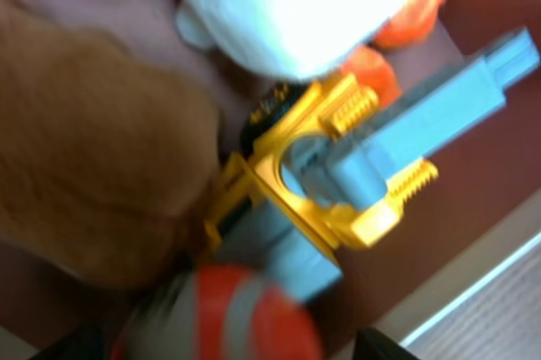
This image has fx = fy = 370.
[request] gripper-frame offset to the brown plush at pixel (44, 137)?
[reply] 46 millimeters to the left / 47 millimeters up / 21 millimeters forward.
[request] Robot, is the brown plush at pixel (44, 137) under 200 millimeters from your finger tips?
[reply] Yes.
